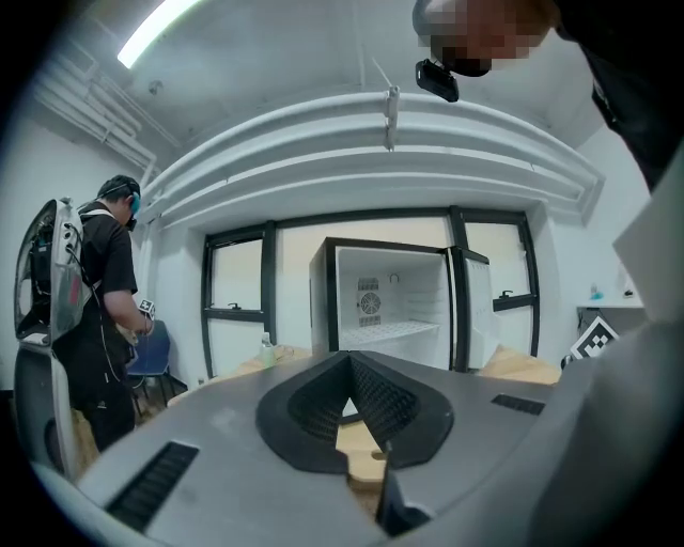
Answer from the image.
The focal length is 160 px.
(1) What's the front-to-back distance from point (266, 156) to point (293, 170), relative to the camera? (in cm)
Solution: About 20.0 centimeters.
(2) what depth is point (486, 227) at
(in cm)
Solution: About 117.3 centimeters.
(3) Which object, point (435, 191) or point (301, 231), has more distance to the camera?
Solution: Point (301, 231).
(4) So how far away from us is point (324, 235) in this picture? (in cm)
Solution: About 137.8 centimeters.
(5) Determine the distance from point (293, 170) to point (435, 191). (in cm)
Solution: About 106.5 centimeters.
